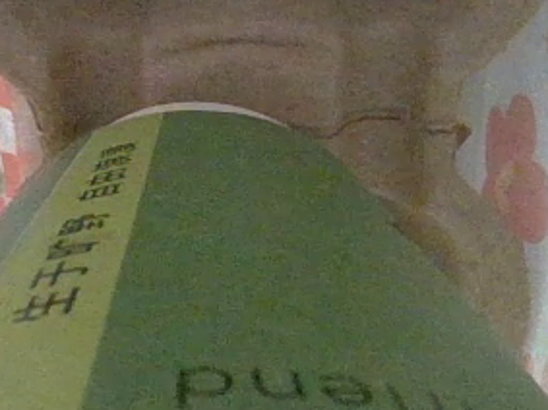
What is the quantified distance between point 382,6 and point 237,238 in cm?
9.2

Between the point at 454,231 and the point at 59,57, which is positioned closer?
the point at 59,57

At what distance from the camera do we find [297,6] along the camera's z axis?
0.158 m

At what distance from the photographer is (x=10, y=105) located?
0.165 m

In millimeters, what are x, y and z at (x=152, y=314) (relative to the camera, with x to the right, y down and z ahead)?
(-11, 10, 69)

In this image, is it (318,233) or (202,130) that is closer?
(318,233)

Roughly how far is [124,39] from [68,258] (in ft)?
0.276

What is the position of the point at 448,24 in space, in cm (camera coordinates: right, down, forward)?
(3.6, -3.7, 16.6)

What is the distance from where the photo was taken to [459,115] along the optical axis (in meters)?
0.181

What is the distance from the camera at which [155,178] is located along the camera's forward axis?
103 mm

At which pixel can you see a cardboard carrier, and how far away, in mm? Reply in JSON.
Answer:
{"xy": [252, 20], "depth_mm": 156}

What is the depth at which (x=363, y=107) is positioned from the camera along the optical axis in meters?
0.167

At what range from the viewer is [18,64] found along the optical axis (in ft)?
0.513

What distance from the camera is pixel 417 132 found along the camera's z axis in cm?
17.4

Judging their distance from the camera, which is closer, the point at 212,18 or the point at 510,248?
the point at 212,18

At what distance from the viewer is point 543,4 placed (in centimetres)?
17.6

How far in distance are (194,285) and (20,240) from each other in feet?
0.106
